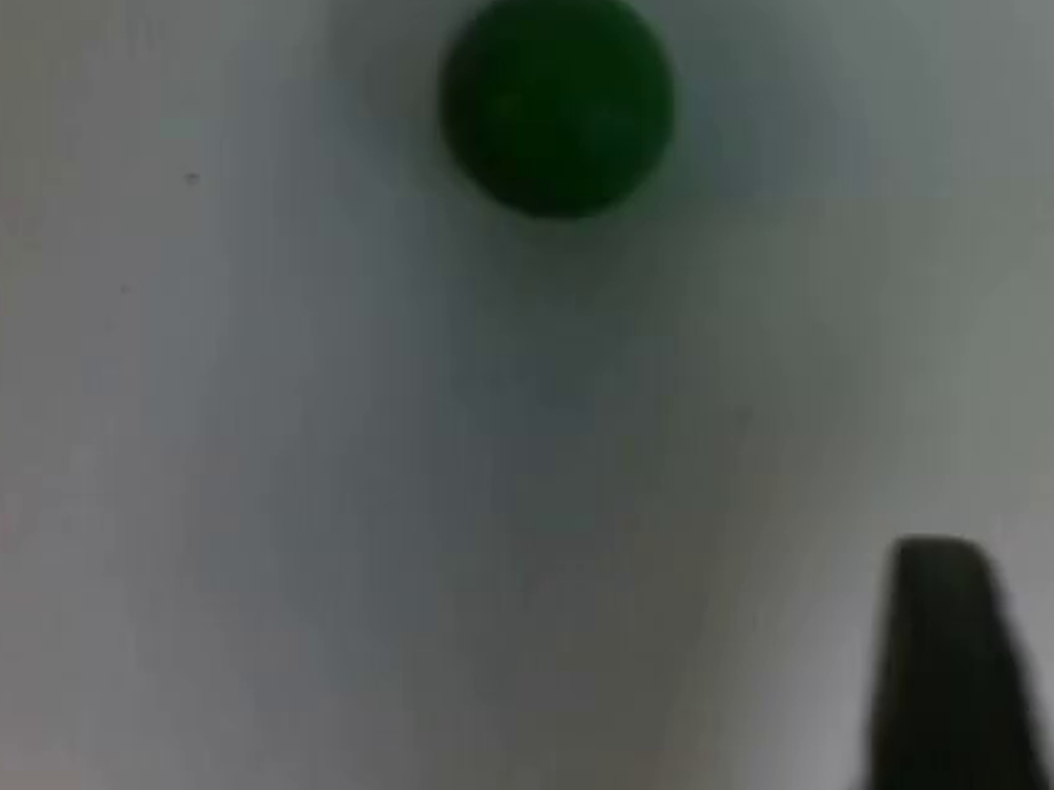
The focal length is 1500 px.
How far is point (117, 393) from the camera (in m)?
0.30
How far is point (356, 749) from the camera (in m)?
0.29
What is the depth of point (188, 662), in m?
0.29
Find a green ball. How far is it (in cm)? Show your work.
Position in the image: (556, 104)
Opposite edges: (475, 17), (641, 183)
Span in pixels = √((641 − 475)² + (183 − 17)²) = 235 px
True span ≈ 4.3 cm
Depth = focal length × true span / span in pixels = 1500 × 4.3 / 235 = 27.4 cm
